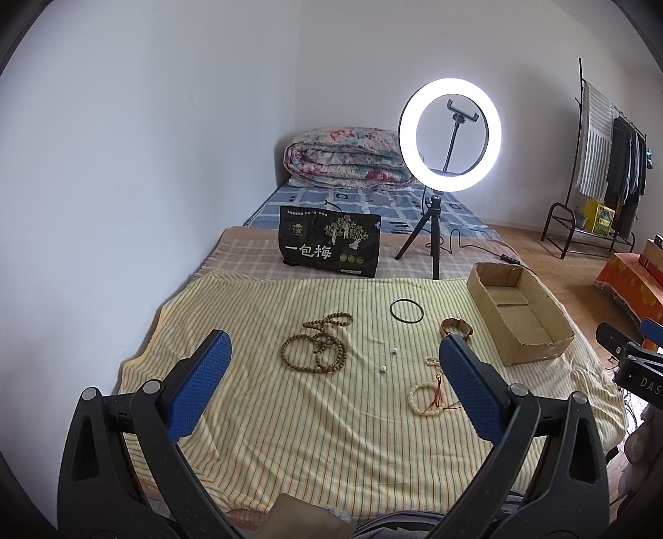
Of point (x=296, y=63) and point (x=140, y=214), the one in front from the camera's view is point (x=140, y=214).
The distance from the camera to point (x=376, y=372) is 14.3 inches.
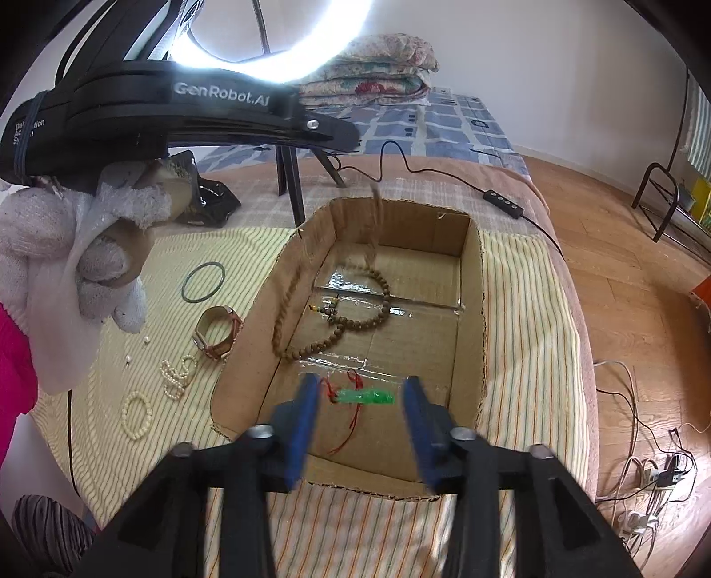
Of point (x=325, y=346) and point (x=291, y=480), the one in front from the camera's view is point (x=291, y=480).
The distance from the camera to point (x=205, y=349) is 9.6 inches.
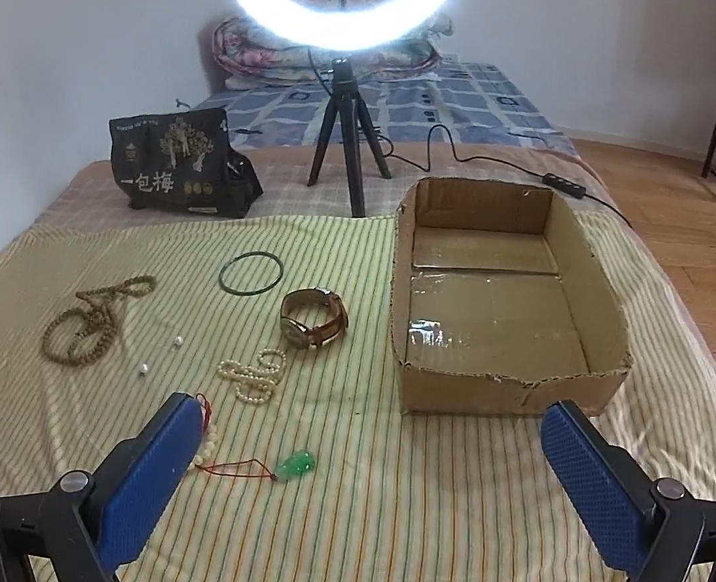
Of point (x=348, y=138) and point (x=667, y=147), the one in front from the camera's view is point (x=348, y=138).
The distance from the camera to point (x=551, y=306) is 13.9 inches.
